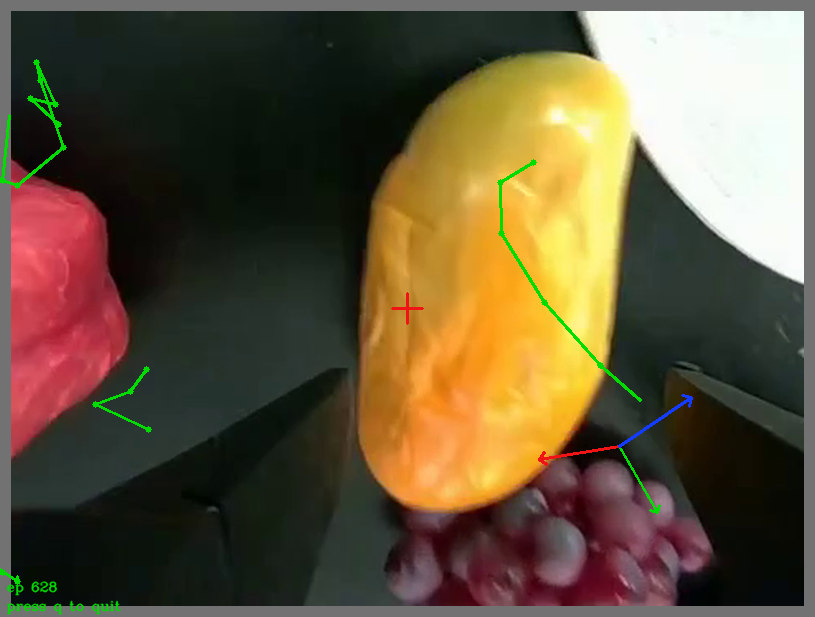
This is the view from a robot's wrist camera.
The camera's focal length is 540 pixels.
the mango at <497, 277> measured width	63 mm
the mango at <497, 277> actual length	112 mm
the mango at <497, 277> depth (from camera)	117 mm
